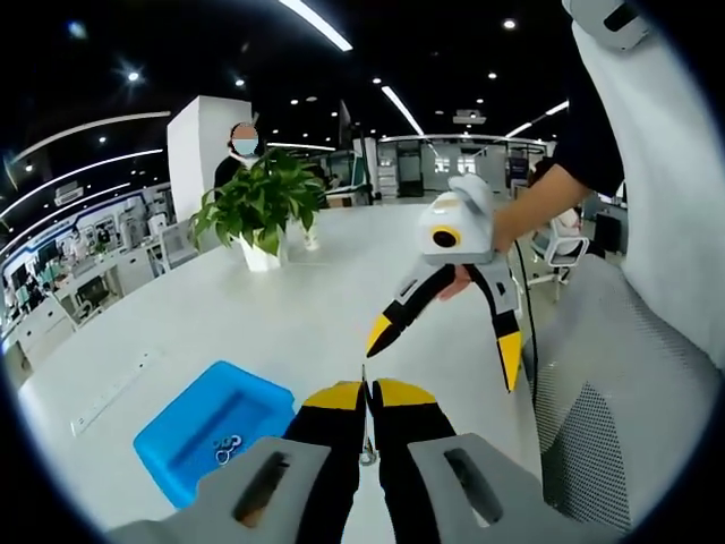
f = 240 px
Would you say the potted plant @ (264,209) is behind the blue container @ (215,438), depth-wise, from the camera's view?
yes
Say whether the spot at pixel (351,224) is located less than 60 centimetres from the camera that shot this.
no
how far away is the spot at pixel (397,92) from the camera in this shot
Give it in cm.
338.6 centimetres
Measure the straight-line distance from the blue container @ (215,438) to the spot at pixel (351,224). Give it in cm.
105.0 centimetres
